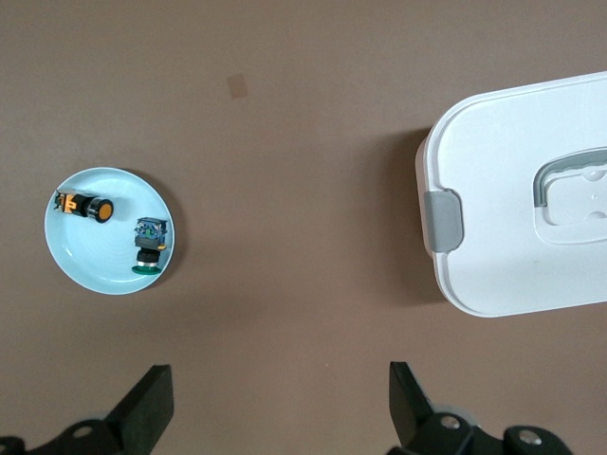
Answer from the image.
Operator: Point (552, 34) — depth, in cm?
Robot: 49 cm.
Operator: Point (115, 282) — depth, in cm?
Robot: 55 cm.
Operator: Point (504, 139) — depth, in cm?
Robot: 36 cm.
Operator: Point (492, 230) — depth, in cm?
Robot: 38 cm.
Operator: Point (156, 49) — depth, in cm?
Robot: 49 cm.
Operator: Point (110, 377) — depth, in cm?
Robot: 58 cm.
